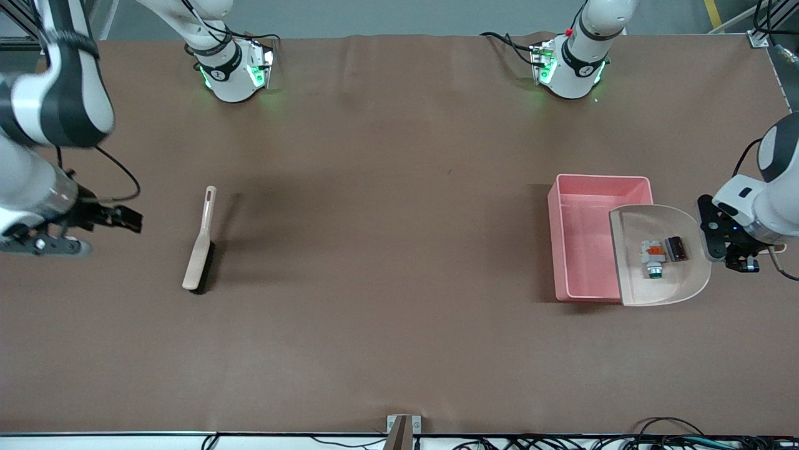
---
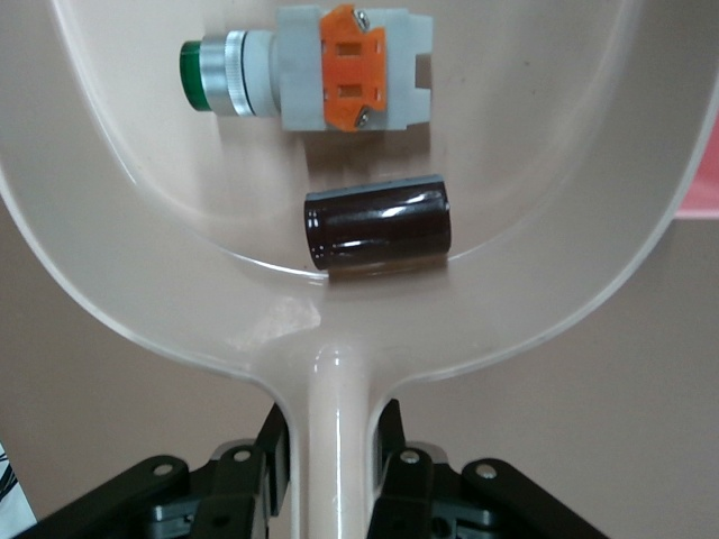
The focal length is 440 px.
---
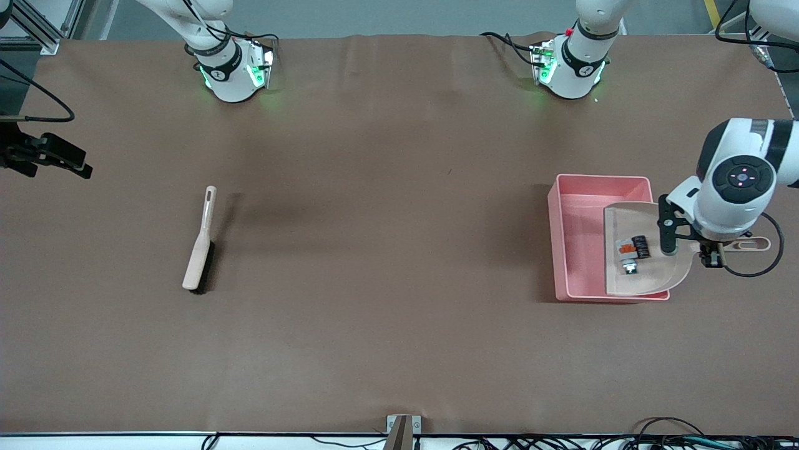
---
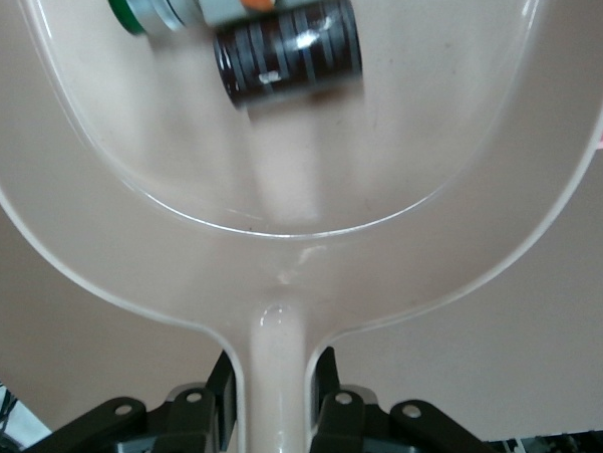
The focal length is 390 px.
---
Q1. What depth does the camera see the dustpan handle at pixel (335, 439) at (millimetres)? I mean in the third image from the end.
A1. 137 millimeters.

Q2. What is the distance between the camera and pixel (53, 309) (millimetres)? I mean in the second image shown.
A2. Approximately 387 millimeters.

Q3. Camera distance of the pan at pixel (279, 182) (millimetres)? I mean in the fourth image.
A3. About 177 millimeters from the camera.

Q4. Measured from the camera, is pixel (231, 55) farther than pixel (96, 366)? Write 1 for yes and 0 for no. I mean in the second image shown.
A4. 0

